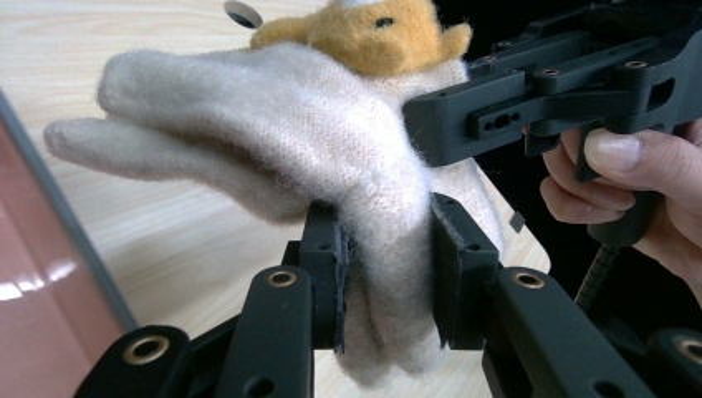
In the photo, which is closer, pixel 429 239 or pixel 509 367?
pixel 509 367

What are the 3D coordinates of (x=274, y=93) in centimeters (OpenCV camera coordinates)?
(-2.3, -3.1, 10.6)

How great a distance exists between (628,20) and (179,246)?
0.924ft

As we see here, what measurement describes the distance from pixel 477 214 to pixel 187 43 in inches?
13.96

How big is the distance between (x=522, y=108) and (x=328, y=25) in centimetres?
7.0

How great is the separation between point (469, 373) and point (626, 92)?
321 millimetres

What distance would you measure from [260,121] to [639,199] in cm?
18.3

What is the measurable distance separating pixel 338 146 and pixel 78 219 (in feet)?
0.750

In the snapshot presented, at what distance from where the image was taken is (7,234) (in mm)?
208

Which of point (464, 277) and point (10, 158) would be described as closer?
point (464, 277)

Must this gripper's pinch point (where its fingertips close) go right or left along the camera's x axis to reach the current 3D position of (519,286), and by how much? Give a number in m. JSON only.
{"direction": "right", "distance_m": 0.022}

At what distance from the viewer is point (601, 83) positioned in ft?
0.372

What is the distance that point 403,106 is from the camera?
122 mm

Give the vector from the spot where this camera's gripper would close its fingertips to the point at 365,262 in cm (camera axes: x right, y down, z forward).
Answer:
(-0.6, 0.8, -2.5)

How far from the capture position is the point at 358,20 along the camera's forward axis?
0.383 feet

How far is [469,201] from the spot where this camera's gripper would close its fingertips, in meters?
0.047

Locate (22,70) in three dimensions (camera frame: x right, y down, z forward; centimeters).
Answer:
(-24.3, -9.5, 26.4)

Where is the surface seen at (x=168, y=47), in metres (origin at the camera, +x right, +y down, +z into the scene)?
(-0.181, -0.150, 0.352)

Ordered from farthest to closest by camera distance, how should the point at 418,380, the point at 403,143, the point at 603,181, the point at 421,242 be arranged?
the point at 418,380 > the point at 603,181 > the point at 403,143 > the point at 421,242

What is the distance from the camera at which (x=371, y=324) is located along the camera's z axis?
0.095 metres

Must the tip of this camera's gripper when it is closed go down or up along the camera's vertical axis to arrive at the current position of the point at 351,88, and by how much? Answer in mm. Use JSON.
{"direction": "up", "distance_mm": 42}

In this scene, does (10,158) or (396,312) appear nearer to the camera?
(396,312)

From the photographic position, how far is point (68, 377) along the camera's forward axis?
193 millimetres

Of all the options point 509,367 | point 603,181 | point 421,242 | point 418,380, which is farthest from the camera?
point 418,380

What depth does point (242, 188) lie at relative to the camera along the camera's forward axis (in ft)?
0.319

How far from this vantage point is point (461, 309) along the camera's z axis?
0.077 meters

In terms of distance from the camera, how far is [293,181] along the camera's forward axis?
0.090 m
